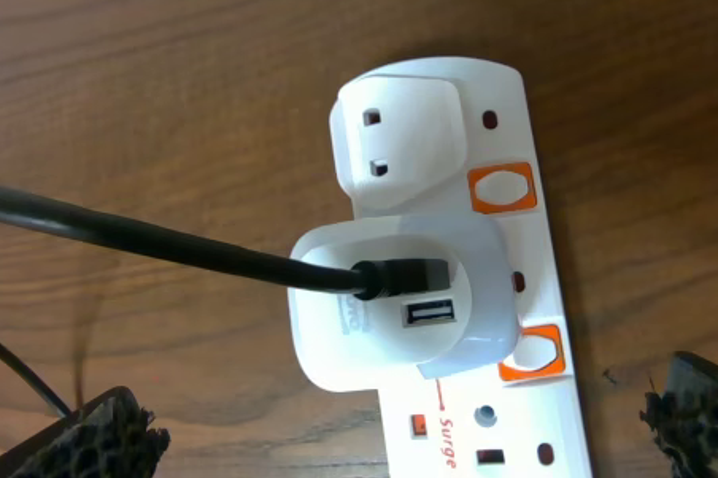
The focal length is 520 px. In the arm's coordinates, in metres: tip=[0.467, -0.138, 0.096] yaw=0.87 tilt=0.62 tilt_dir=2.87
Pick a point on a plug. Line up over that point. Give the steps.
Plug: pixel (375, 342)
Going straight down, the gripper lands at: (431, 378)
Error right in the picture ≈ -0.015 m
Error up in the picture ≈ 0.010 m
Picture right, in the arm's axes = (cos(yaw), sin(yaw)) = (cos(0.87), sin(0.87)) = (0.645, 0.764)
Picture up, in the arm's axes = (-sin(yaw), cos(yaw)) = (-0.764, 0.645)
Move = error right × picture right + error up × picture up = -0.015 × (0.645, 0.764) + 0.010 × (-0.764, 0.645) = (-0.017, -0.005) m
Target = tip + move = (0.467, -0.138) + (-0.017, -0.005) = (0.450, -0.143) m
Length of the move = √((-0.017)² + (-0.005)²) = 0.018 m
Lined up before the move (within 0.02 m)? 0.018 < 0.02, so yes
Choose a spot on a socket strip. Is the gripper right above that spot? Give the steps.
Socket strip: pixel (485, 431)
Going straight down, the gripper lands at: (431, 378)
Error right in the picture ≈ 0.011 m
Error up in the picture ≈ -0.021 m
Picture right, in the arm's axes = (cos(yaw), sin(yaw)) = (cos(0.87), sin(0.87)) = (0.645, 0.764)
Picture up, in the arm's axes = (-sin(yaw), cos(yaw)) = (-0.764, 0.645)
Move = error right × picture right + error up × picture up = 0.011 × (0.645, 0.764) + (-0.021) × (-0.764, 0.645) = (0.023, -0.005) m
Target = tip + move = (0.467, -0.138) + (0.023, -0.005) = (0.490, -0.143) m
Length of the move = √(0.023² + (-0.005)²) = 0.024 m
Lined up (within 0.02 m)? 0.024 ≥ 0.02, so no
